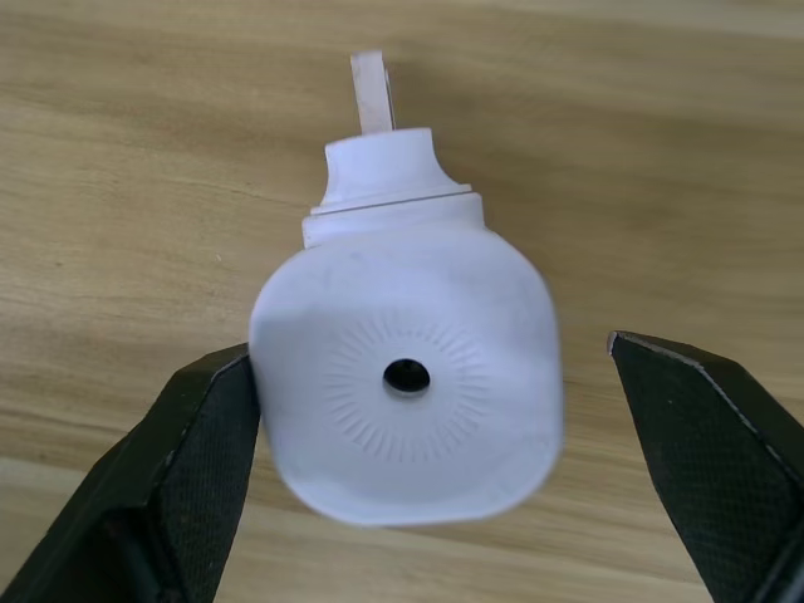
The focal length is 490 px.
<question>Planning a pinch grasp: is the mosquito repellent heater at <405, 377> narrower than the 3 centimetres finger gap?
[A] Yes [B] No</question>
<answer>B</answer>
<question>How long is the mosquito repellent heater at <405, 377> physically?
[A] 9 centimetres [B] 16 centimetres</question>
<answer>A</answer>
